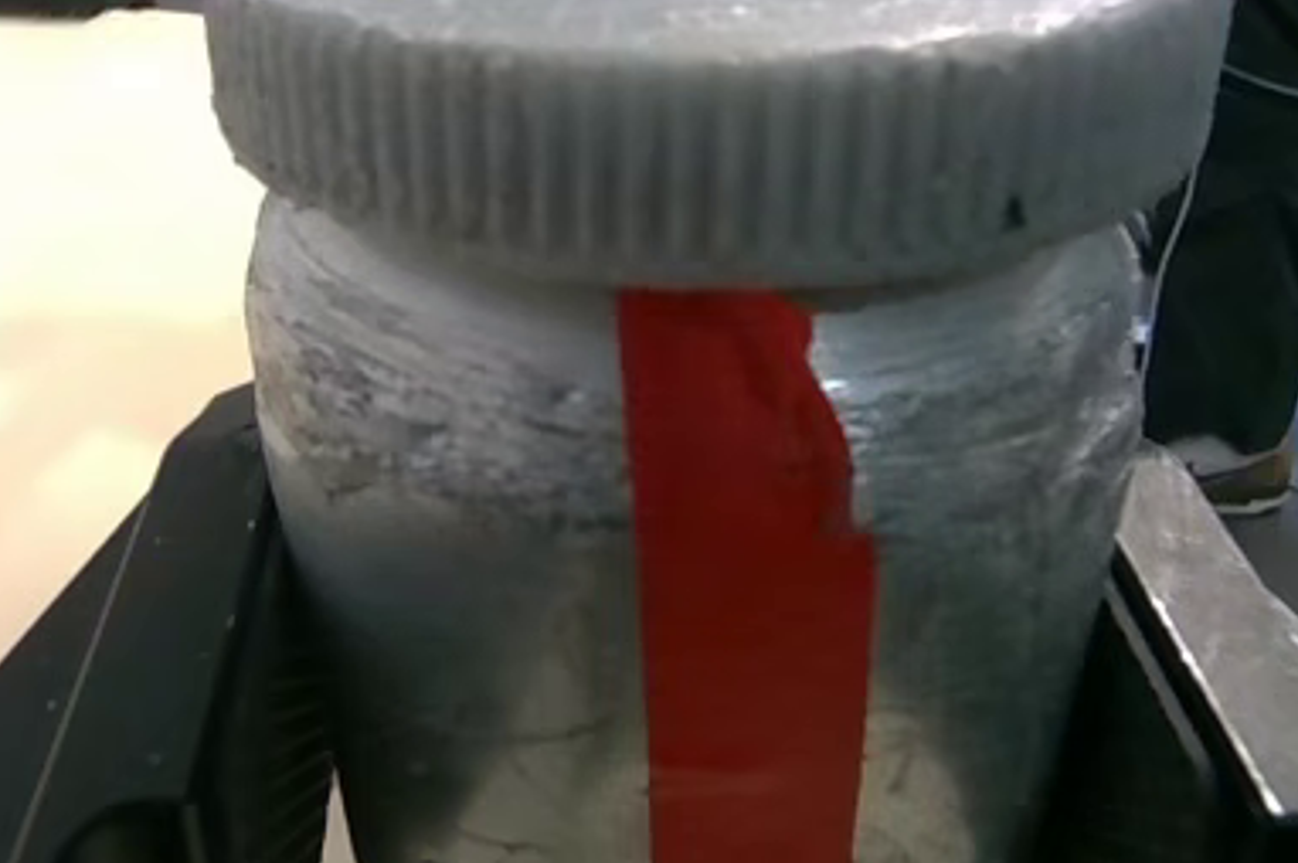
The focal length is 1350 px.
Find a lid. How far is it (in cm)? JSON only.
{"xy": [715, 18], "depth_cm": 5.5}
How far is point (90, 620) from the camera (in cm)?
6.7
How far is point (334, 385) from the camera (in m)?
0.062
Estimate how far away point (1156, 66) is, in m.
0.057
